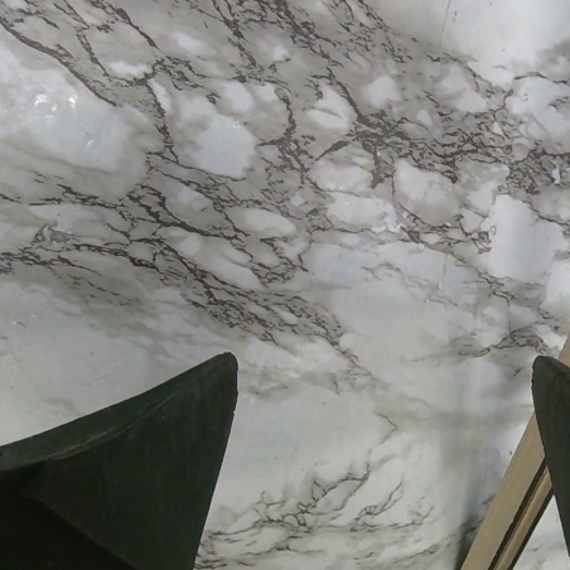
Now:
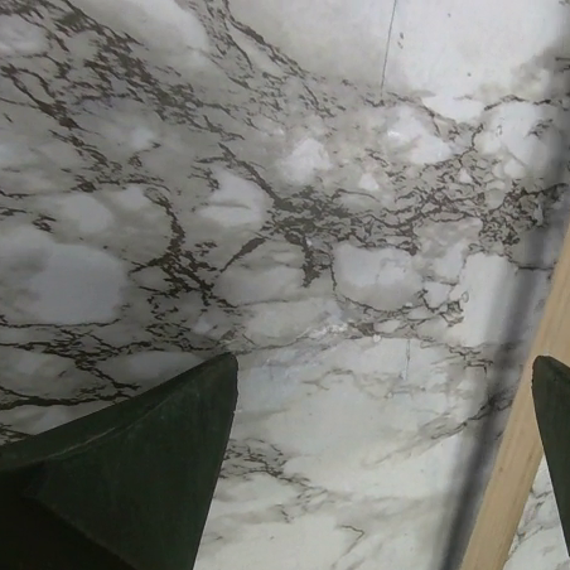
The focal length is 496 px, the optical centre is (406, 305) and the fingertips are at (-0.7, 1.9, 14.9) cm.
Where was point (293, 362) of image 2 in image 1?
[357, 248]
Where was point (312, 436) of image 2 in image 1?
[364, 318]
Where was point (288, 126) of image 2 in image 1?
[372, 63]
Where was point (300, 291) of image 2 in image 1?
[368, 190]
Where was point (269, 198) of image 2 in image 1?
[354, 113]
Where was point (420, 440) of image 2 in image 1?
[450, 352]
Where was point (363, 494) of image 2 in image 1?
[399, 389]
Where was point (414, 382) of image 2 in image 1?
[448, 295]
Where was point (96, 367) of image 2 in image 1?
[224, 211]
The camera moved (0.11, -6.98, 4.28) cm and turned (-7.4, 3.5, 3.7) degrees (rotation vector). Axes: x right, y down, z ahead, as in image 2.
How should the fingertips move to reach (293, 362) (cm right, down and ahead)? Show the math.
Match in image 1: (357, 248)
Lens distortion: small
With the camera's turn undone = (357, 248) rotated by (7.4, -3.5, -3.7) degrees = (319, 185)
Shift in y = 185 − 362 = -177 px
Pixels from centre = 185 − 305 = -120 px
Depth = (focal length × move down − pixels from centre × move ahead) ÷ shift = (496 × (-6.98) − (-120) × 4.28) ÷ (-177) = (-3462.08 − (-513.6)) ÷ (-177) = -2948.48 ÷ (-177) = 16.7 cm
Right of the camera = (x − centre x) × depth ÷ focal length = (293 − 406) × 16.7 ÷ 496 = -3.8 cm
Down from the camera = (y − centre y) × depth ÷ focal length = (362 − 305) × 16.7 ÷ 496 = 1.9 cm
From the fingertips = (right, down, depth) − fingertips = (-3.8, 1.9, 16.7) − (-0.7, 1.9, 14.9) = (-3.1, 0.0, 1.8) cm
Would the fingertips close on that exact spot? maybe
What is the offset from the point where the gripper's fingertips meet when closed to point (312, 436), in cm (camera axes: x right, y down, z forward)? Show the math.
Match in image 1: (364, 318)
Lens distortion: small
With the camera's turn undone = (364, 318) rotated by (7.4, -3.5, -3.7) degrees = (332, 257)
Shift in y = 257 − 436 = -179 px
Pixels from centre = 257 − 305 = -48 px
Depth = (focal length × move down − pixels from centre × move ahead) ÷ shift = (496 × (-6.98) − (-48) × 4.28) ÷ (-179) = (-3462.08 − (-205.44)) ÷ (-179) = -3256.64 ÷ (-179) = 18.2 cm
Right of the camera = (x − centre x) × depth ÷ focal length = (312 − 406) × 18.2 ÷ 496 = -3.4 cm
Down from the camera = (y − centre y) × depth ÷ focal length = (436 − 305) × 18.2 ÷ 496 = 4.8 cm
From the fingertips = (right, down, depth) − fingertips = (-3.4, 4.8, 18.2) − (-0.7, 1.9, 14.9) = (-2.7, 2.9, 3.3) cm
Would the fingertips close on that exact spot? no
